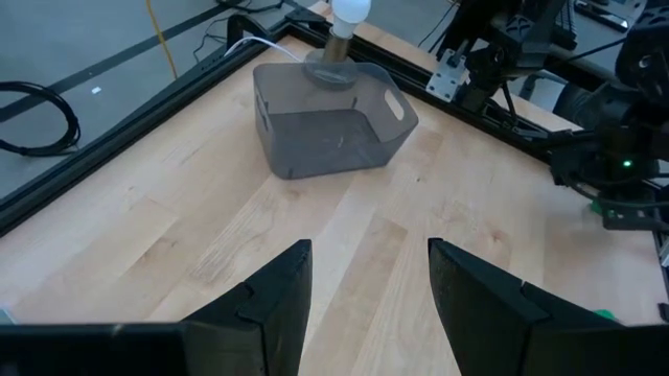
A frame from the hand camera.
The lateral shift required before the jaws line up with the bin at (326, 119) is 0.028m left.
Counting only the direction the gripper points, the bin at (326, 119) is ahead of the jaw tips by 0.432m.
